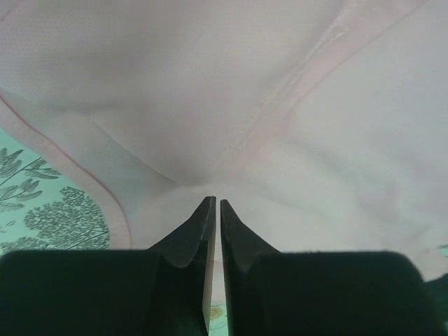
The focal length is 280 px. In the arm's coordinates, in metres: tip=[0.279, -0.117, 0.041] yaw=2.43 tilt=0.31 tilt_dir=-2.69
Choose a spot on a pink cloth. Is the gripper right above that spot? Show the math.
Pink cloth: pixel (280, 105)
Spot straight below the gripper: (211, 175)
Offset right in the picture ≈ 0.038 m
Offset up in the picture ≈ 0.045 m
Picture right, in the arm's axes = (cos(yaw), sin(yaw)) = (cos(2.43), sin(2.43)) = (-0.757, 0.653)
Picture up, in the arm's axes = (-sin(yaw), cos(yaw)) = (-0.653, -0.757)
Move = offset right * picture right + offset up * picture up = 0.038 * (-0.757, 0.653) + 0.045 * (-0.653, -0.757) = (-0.058, -0.009) m
New position = tip + move = (0.279, -0.117) + (-0.058, -0.009) = (0.221, -0.126) m
Distance to move = sqrt((-0.058)^2 + (-0.009)^2) = 0.059 m
Lined up (within 0.02 m)? 0.059 >= 0.02, so no
